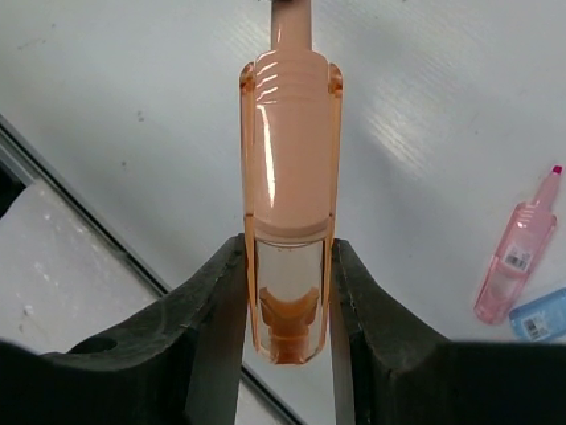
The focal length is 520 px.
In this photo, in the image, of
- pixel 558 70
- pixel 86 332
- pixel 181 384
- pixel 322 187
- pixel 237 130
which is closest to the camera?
pixel 181 384

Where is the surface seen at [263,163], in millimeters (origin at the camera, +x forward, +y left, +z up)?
(129, 5, 12)

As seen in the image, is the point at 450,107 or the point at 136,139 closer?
the point at 450,107

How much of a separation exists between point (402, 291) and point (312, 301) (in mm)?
238

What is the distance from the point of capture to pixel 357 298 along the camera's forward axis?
9.8 centimetres

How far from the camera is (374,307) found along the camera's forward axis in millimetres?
94

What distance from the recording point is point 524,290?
1.124 feet

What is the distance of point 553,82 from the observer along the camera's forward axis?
0.338 meters

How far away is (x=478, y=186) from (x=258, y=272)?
256 mm

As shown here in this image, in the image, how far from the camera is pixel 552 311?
0.329 m

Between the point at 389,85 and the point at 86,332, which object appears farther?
the point at 86,332

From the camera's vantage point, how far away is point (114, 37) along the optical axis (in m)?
0.426

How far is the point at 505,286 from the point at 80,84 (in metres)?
0.366

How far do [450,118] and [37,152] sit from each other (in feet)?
1.107

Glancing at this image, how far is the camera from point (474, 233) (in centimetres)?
35.2

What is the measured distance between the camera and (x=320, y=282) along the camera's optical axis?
143mm

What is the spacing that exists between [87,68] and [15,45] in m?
0.077

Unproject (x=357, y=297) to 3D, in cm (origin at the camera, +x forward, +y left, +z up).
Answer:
(9.9, -1.4, -1.6)

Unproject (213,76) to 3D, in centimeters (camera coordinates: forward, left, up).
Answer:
(40.3, 5.4, 10.6)

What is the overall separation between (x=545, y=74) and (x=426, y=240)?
5.48 inches

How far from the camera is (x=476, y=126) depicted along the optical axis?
35.2 centimetres

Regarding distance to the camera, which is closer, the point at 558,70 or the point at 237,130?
the point at 558,70

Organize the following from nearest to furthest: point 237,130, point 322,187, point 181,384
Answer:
1. point 181,384
2. point 322,187
3. point 237,130
